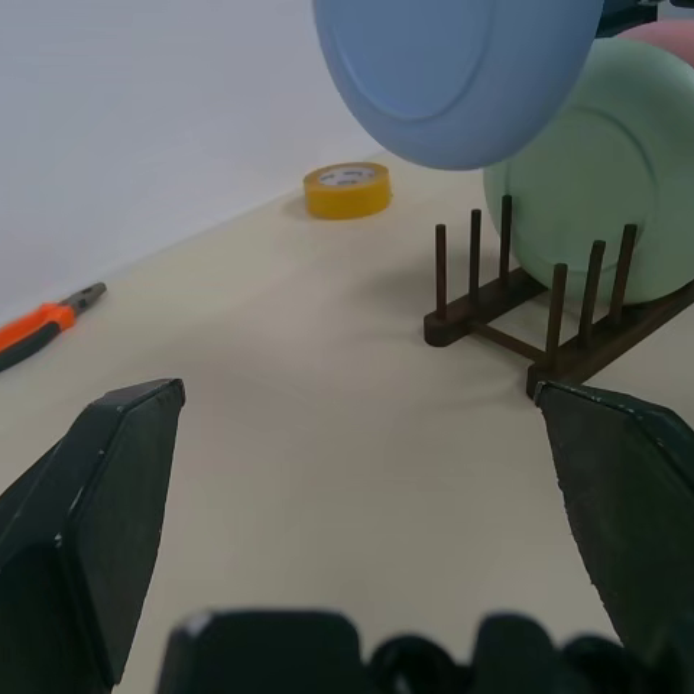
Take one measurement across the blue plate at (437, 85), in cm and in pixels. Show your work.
Real size: about 12.2 cm
Edge pixels: (336, 85), (573, 85)
Size in the image = 573 - 336 = 237 px
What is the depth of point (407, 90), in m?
0.283
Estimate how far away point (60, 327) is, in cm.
51.7
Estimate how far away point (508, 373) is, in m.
0.391
